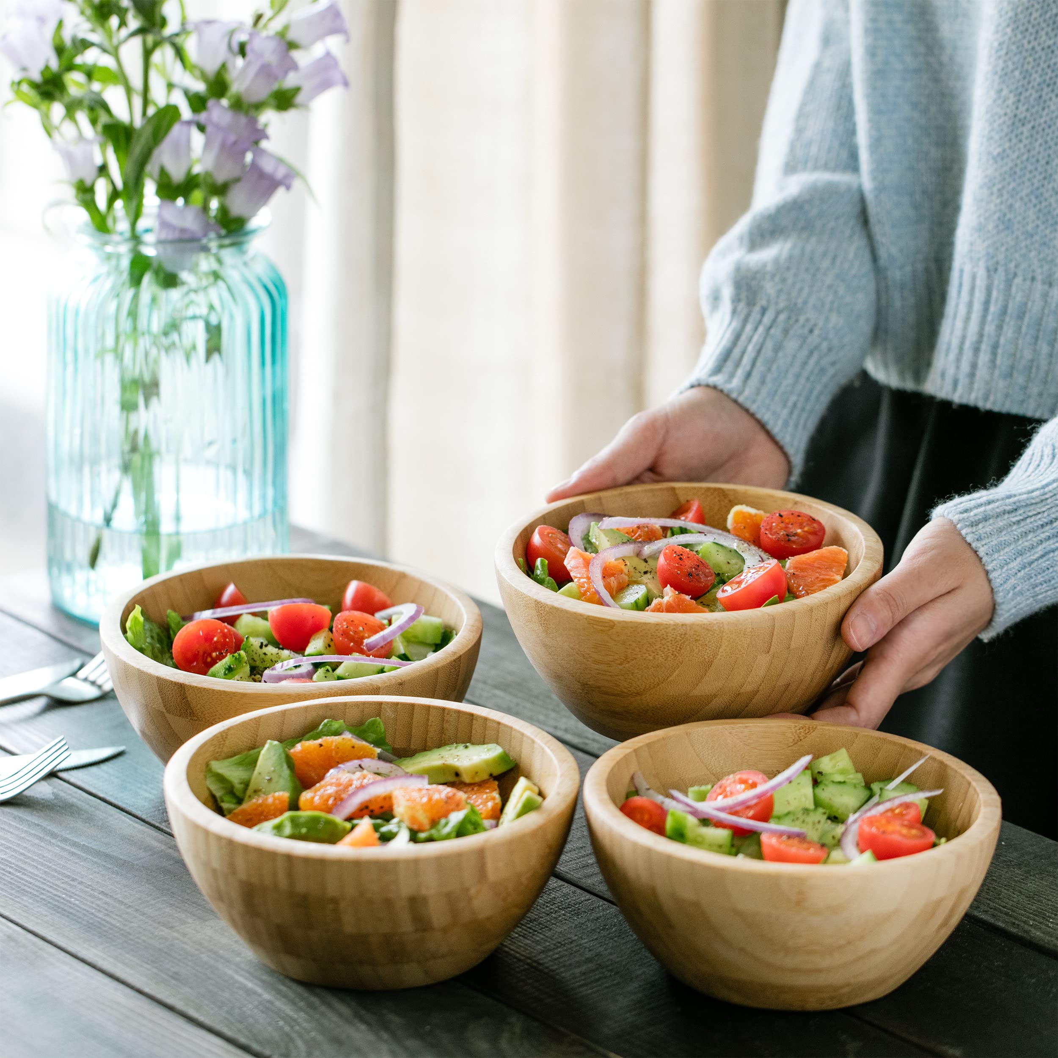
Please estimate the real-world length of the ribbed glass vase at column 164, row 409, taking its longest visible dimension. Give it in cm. 22.8 centimetres.
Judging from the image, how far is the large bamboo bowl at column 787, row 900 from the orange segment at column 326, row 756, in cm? 20.9 centimetres.
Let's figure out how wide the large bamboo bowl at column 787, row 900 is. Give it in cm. 15.1 centimetres.
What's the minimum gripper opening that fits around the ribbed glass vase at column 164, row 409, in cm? 14.0 centimetres.
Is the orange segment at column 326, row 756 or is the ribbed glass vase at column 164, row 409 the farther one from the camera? The ribbed glass vase.
